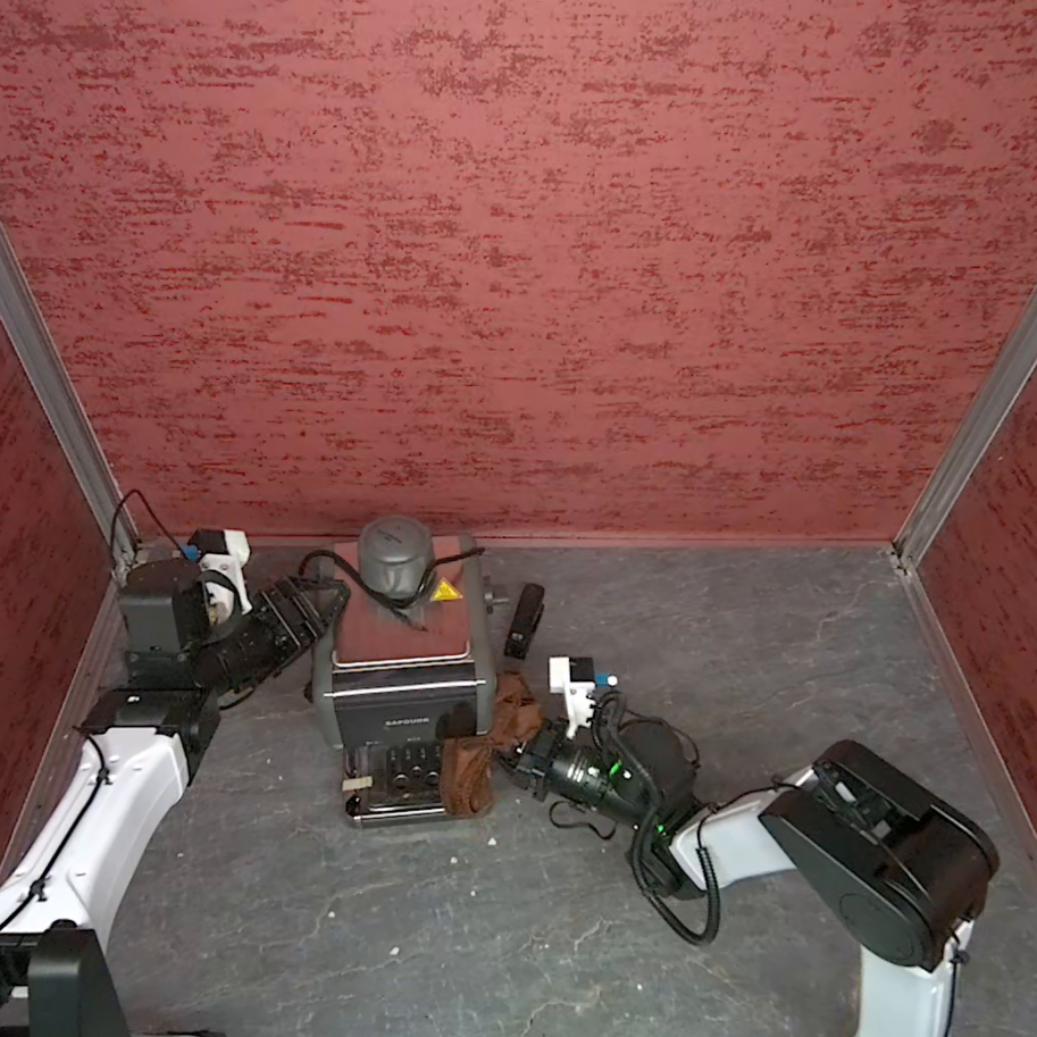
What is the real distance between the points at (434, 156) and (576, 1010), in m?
0.88
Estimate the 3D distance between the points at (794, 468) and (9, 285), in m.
1.01
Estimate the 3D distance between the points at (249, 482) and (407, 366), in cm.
31.2
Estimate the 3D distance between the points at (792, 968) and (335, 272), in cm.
90.9
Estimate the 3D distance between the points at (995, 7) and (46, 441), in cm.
112.9
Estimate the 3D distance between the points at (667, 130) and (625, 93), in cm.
5.9
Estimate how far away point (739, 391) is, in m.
1.06
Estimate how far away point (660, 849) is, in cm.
72.9
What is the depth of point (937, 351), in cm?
102.3
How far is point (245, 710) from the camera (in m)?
1.05
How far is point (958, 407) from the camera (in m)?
1.08
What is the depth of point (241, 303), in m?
0.96
